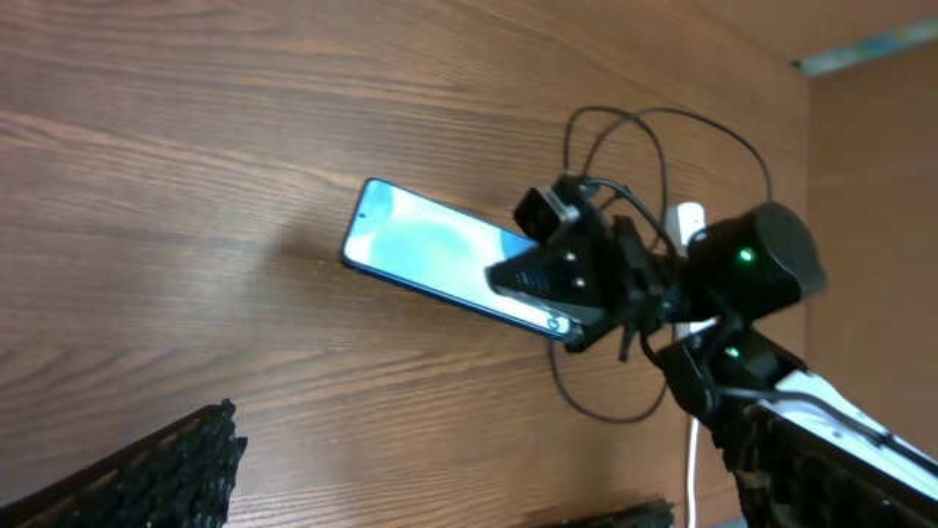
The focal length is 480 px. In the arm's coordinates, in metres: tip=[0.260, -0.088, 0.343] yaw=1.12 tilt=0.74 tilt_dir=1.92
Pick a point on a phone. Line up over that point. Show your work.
Phone: at (418, 244)
Spot straight below the gripper: (240, 320)
Error right in the picture ≈ 0.083 m
Error up in the picture ≈ 0.057 m
Picture right, in the arm's axes = (cos(yaw), sin(yaw)) = (cos(1.12), sin(1.12)) = (0.436, 0.900)
Picture up, in the arm's axes = (-sin(yaw), cos(yaw)) = (-0.900, 0.436)
Move = error right · picture right + error up · picture up = 0.083 · (0.436, 0.900) + 0.057 · (-0.900, 0.436) = (-0.015, 0.100) m
Goal = tip + move = (0.260, -0.088) + (-0.015, 0.100) = (0.245, 0.012) m
Length of the move = √((-0.015)² + 0.100²) = 0.101 m
Lined up before the move (within 0.02 m)? 0.101 ≥ 0.02, so no
